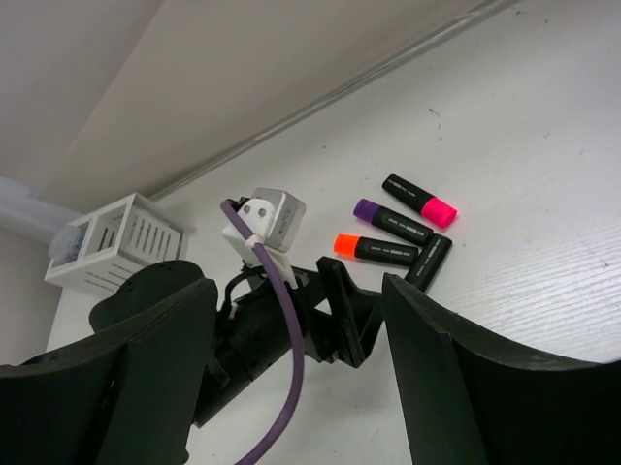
Question: How much distance separates the camera from point (x=115, y=215)? I need it in inches.
Answer: 23.6 inches

Question: distance from camera to point (x=435, y=336)? I need it in inches.
Answer: 3.4 inches

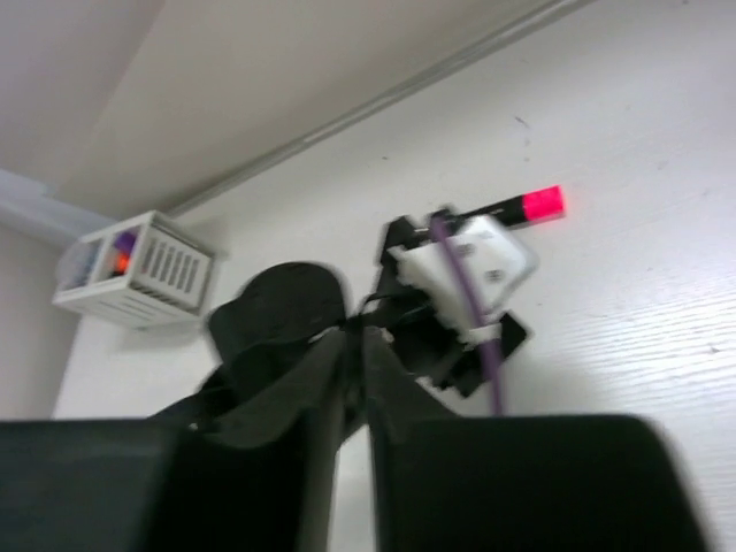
Question: How much distance separates the camera from point (x=685, y=280)? I need it in inches.
Answer: 13.1 inches

Question: distance from camera to point (x=306, y=328)? I need it in inches.
Answer: 8.2 inches

